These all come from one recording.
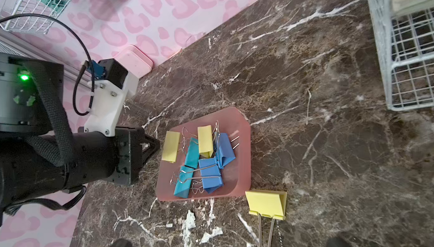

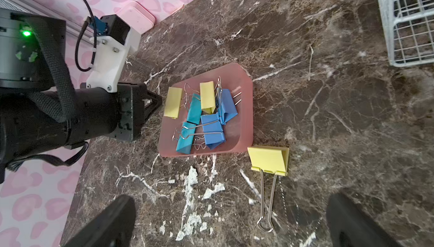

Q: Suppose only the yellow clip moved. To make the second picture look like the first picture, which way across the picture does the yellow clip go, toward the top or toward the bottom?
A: Toward the bottom
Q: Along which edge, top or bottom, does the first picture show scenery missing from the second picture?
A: Top
